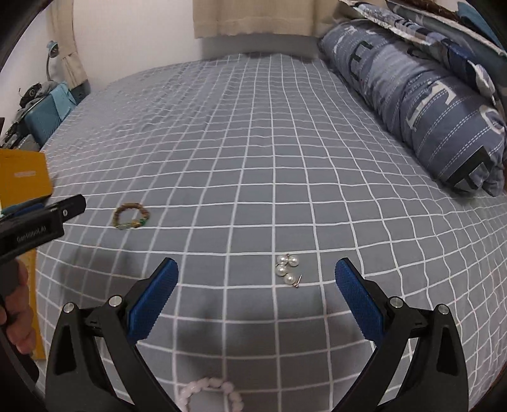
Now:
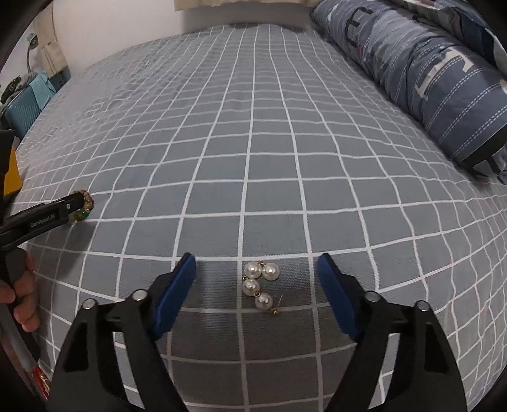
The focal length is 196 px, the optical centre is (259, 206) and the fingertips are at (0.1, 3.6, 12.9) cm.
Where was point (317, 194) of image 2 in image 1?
[323, 212]
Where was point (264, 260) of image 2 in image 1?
[289, 254]
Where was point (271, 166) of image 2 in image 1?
[291, 194]
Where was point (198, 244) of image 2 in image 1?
[244, 244]
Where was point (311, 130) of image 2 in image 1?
[319, 164]
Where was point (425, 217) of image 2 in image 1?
[403, 227]
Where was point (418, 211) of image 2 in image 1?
[397, 224]
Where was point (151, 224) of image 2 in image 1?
[207, 231]
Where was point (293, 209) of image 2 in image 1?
[307, 222]
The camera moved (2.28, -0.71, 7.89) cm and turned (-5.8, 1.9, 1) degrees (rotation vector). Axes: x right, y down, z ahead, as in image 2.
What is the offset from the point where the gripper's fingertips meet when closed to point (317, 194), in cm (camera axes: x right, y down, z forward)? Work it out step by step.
Same point in image 1: (323, 212)
Lens distortion: small
Without the rotation = (323, 212) rotated by (5.8, -1.9, -1) degrees = (316, 191)
Parallax in y = 191 − 194 = -3 px, too small to triangulate
Depth by eye ≈ 16.5 cm
Right of the camera ≈ 5.1 cm
Down from the camera ≈ -1.0 cm
From the fingertips = (right, down, depth) − fingertips = (5.1, -1.0, 16.5) − (0.1, 3.6, 12.9) = (5.0, -4.6, 3.6) cm
Would closing now pinch that exact spot? no
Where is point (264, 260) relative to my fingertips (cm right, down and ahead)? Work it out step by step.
Same point in image 1: (289, 254)
Lens distortion: small
Without the rotation = (289, 254) rotated by (5.8, -1.9, -1) degrees = (283, 233)
Parallax in y = 233 − 260 = -27 px
Pixels from centre = 233 − 206 = 27 px
Depth = (focal length × move down − pixels from centre × move ahead) / parallax = (196 × (-0.71) − 27 × 7.89) / (-27) = (-139.16 − 213.03) / (-27) = -352.19 / (-27) = 13.0 cm
Right of the camera = (x − centre x) × depth / focal length = (264 − 259) × 13.0 / 196 = 0.3 cm
Down from the camera = (y − centre y) × depth / focal length = (260 − 206) × 13.0 / 196 = 3.6 cm
From the fingertips = (right, down, depth) − fingertips = (0.3, 3.6, 13.0) − (0.1, 3.6, 12.9) = (0.2, 0.0, 0.1) cm
Would closing now pinch that exact spot? yes
